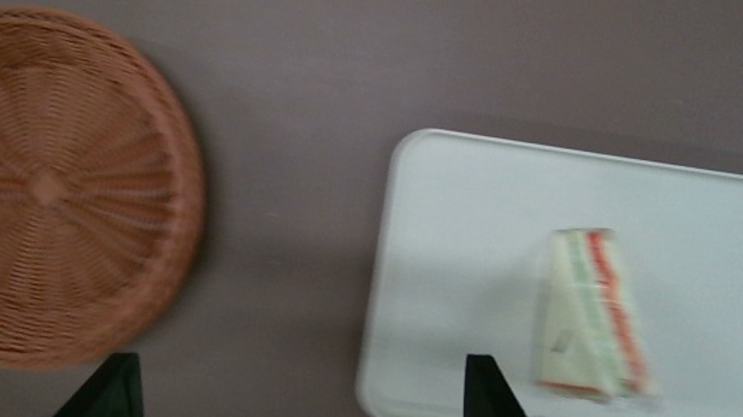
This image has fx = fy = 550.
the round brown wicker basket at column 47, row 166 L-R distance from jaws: left: 249 millimeters
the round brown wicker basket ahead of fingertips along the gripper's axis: 323 millimeters
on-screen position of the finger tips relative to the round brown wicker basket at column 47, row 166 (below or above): below
